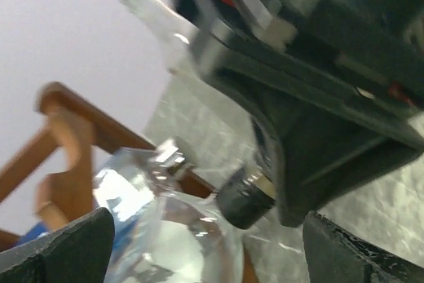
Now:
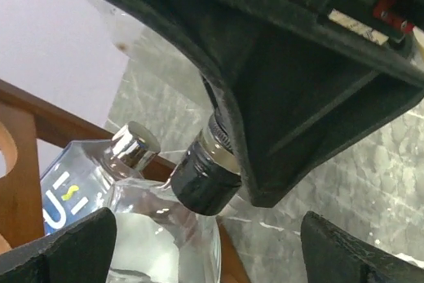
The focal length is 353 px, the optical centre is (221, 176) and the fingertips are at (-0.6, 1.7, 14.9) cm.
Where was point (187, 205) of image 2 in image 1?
[227, 217]
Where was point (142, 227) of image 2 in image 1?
[177, 234]
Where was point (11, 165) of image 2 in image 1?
[73, 162]
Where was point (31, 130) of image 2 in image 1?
[89, 135]
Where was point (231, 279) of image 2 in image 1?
out of view
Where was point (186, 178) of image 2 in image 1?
[230, 196]
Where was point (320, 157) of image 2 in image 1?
[340, 191]
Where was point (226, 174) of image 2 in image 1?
[263, 197]
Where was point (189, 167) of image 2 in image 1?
[234, 188]
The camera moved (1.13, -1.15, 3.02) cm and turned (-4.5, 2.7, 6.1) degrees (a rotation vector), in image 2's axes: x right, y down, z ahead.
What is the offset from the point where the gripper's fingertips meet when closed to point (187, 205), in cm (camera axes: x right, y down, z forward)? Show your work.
In image 1: (227, 217)
Lens distortion: small
Without the rotation = (227, 217) rotated by (4.5, -2.7, -6.1) degrees = (213, 189)
Shift in x = 213 - 187 = 26 px
Pixels from centre = 213 - 221 = -8 px
Depth = (focal length * move right - pixels from centre * move ahead) / shift = (353 * 1.13 - (-8) * 3.02) / 26 = (398.89 - (-24.16)) / 26 = 423.05 / 26 = 16.3 cm
Right of the camera = (x - centre x) * depth / focal length = (187 - 221) * 16.3 / 353 = -1.6 cm
Down from the camera = (y - centre y) * depth / focal length = (205 - 176) * 16.3 / 353 = 1.3 cm
From the fingertips = (right, down, depth) - fingertips = (-1.6, 1.3, 16.3) - (-0.6, 1.7, 14.9) = (-1.0, -0.4, 1.4) cm
Would the fingertips close on that exact spot? maybe
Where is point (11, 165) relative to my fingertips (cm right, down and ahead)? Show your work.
In image 1: (73, 162)
Lens distortion: small
Without the rotation = (73, 162) rotated by (4.5, -2.7, -6.1) degrees = (50, 151)
Shift in x = 50 - 11 = 39 px
Pixels from centre = 50 - 221 = -171 px
Depth = (focal length * move right - pixels from centre * move ahead) / shift = (353 * 1.13 - (-171) * 3.02) / 39 = (398.89 - (-516.42)) / 39 = 915.31 / 39 = 23.5 cm
Right of the camera: about -14.2 cm
Down from the camera: about -0.7 cm
From the fingertips = (right, down, depth) - fingertips = (-14.2, -0.7, 23.5) - (-0.6, 1.7, 14.9) = (-13.6, -2.4, 8.6) cm
Would the fingertips close on that exact spot? no
